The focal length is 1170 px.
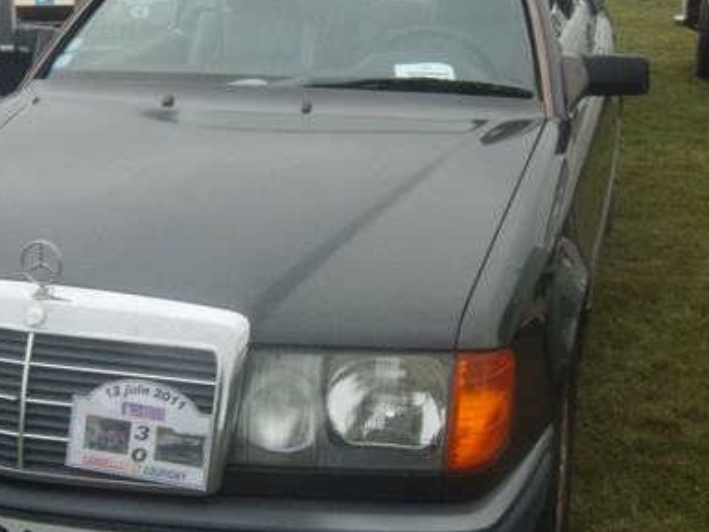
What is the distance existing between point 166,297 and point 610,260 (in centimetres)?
349

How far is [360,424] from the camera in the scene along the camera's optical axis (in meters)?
2.12

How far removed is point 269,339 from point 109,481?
1.28 feet

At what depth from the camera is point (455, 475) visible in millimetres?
2128

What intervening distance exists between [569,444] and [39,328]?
1.32 metres

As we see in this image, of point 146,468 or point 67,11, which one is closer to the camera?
point 146,468

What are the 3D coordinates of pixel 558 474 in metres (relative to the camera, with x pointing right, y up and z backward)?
(0.45, -0.46, -2.68)

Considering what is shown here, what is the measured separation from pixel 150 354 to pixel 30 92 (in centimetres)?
153

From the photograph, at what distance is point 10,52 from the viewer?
8.17m

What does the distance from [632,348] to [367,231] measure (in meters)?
2.20

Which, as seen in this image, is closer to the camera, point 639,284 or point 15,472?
point 15,472

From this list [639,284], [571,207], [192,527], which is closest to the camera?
[192,527]

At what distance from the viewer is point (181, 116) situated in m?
3.03

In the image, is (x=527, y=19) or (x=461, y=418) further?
(x=527, y=19)

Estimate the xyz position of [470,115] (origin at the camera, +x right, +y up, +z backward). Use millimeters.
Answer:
(301, 393, -3055)

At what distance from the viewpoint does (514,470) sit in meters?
2.25

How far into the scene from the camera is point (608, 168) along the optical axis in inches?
173

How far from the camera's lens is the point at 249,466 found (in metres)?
2.10

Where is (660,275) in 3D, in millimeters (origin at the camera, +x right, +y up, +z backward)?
(1304, -36, -5125)

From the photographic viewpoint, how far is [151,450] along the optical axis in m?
2.08

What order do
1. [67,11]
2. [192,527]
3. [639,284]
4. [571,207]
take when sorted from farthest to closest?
1. [67,11]
2. [639,284]
3. [571,207]
4. [192,527]

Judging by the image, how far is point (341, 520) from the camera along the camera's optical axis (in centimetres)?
208

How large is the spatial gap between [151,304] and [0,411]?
347 millimetres
